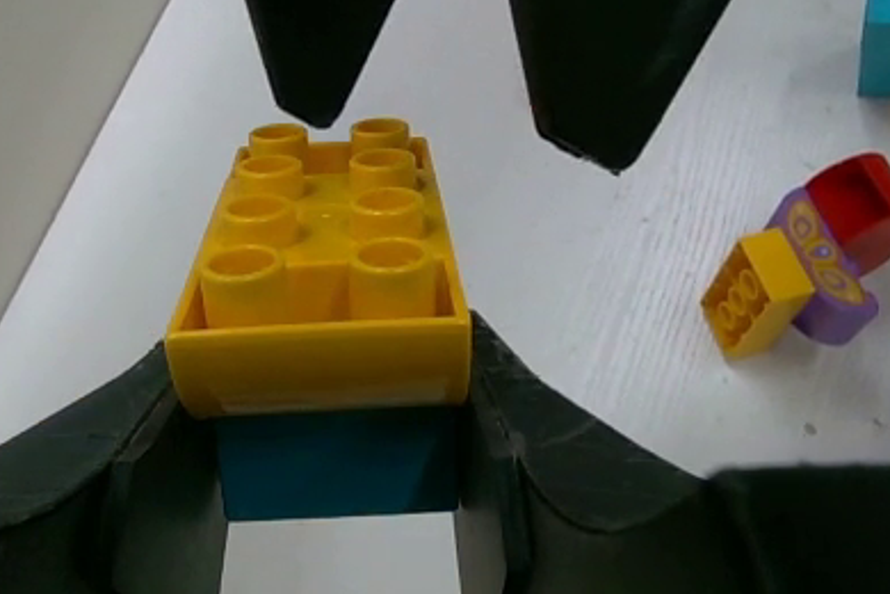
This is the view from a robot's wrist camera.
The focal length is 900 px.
> how wide would u say the yellow face brick near 756,295 is
Use cm. Round it. Return JSON.
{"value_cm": 4}
> Let me know the depth of the yellow face brick near 756,295. Use cm. Round it. Return JSON.
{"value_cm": 38}
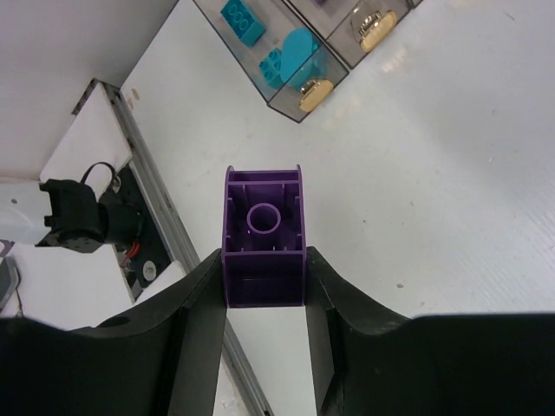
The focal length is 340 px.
> how wide would u say the purple lego near 263,242 is
Use cm. Round it. Return JSON.
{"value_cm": 3}
> Let me know the depth of the purple lego near 263,242. Use cm. Round it. Return JSON.
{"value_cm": 14}
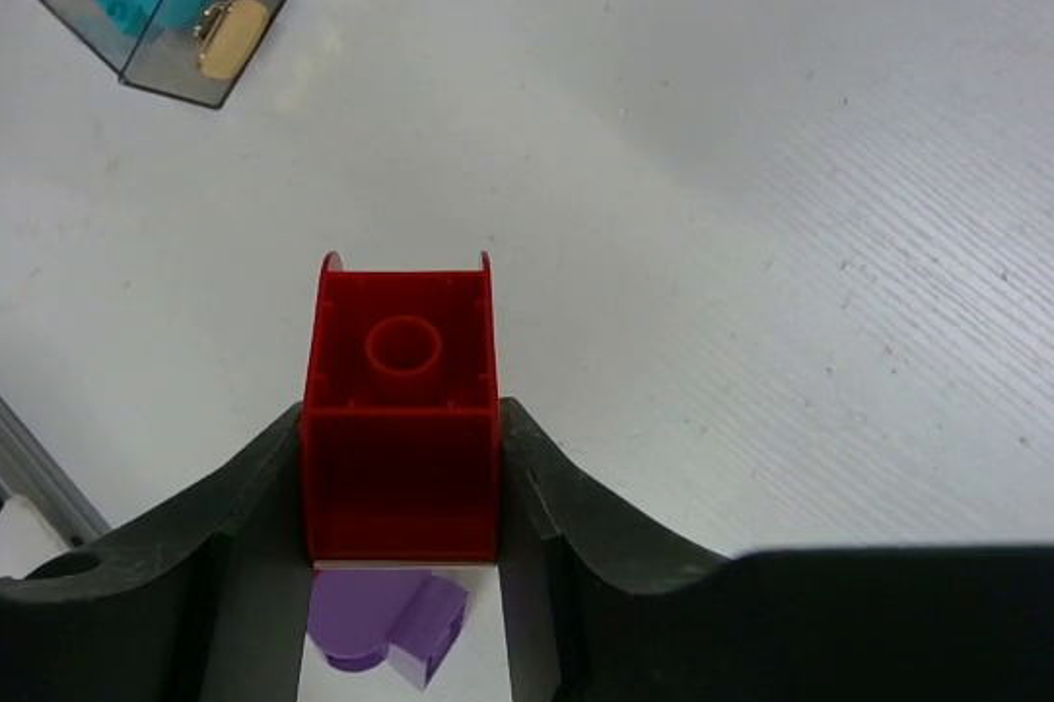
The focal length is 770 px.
> how wide would u say the dark red plastic brick is
Use cm. Round it. Return JSON.
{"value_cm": 3}
> Let me know the depth of the purple lego. Use cm. Round it. Return JSON.
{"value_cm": 31}
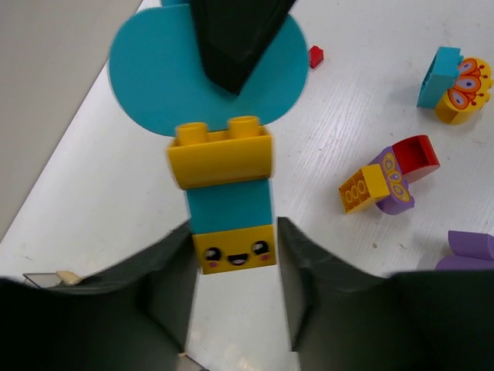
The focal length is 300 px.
> Let me know the depth of the yellow face brick near 245,247. Use cm. Round it. Return JSON.
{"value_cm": 12}
